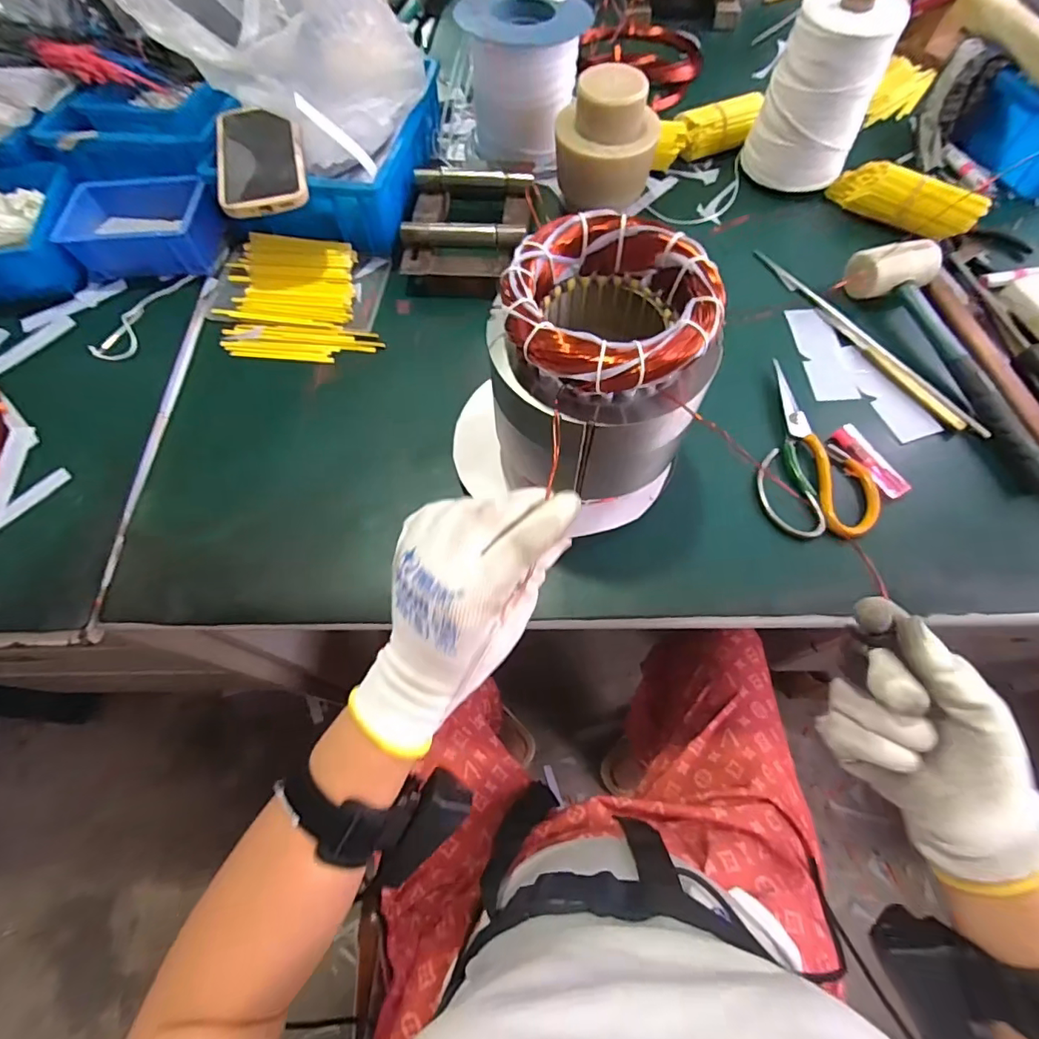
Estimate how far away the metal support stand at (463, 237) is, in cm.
57.3
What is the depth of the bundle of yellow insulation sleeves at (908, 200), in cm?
58.8
